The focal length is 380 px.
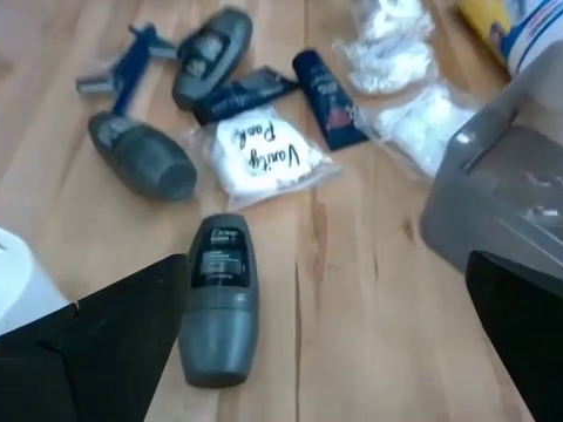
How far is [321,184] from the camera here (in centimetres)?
30.4

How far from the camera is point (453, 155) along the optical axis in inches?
8.72

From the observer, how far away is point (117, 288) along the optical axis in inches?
3.25

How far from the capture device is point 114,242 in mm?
271

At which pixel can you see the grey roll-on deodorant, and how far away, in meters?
(217, 301), 0.204 meters

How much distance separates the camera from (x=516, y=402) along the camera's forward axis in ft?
0.716

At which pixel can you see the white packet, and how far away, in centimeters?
[257,152], 28.2 centimeters

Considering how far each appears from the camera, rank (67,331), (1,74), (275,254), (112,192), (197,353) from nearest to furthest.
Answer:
(67,331) < (197,353) < (275,254) < (112,192) < (1,74)

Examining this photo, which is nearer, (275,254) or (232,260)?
(232,260)

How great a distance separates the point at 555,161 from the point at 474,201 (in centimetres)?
17.8

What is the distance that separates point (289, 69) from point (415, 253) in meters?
0.226

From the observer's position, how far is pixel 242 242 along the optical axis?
24.0 cm

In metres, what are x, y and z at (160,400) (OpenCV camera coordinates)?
(-0.067, 0.106, 0.217)

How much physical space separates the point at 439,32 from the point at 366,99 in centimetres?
15.9

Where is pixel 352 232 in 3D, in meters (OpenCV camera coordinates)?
(0.053, 0.016, 0.280)

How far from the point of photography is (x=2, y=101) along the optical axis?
0.344 metres

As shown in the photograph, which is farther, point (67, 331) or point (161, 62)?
point (161, 62)

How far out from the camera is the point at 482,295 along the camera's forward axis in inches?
3.87

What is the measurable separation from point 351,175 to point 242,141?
0.093 meters
